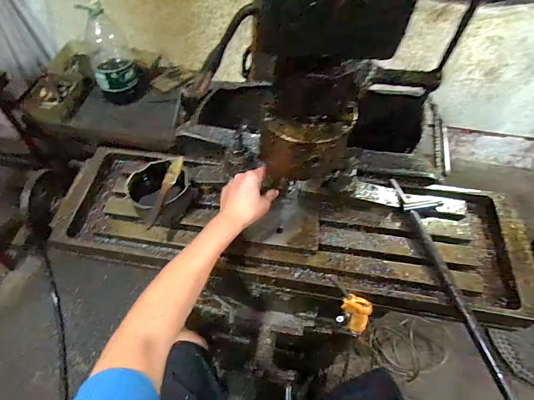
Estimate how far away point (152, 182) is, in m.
0.535
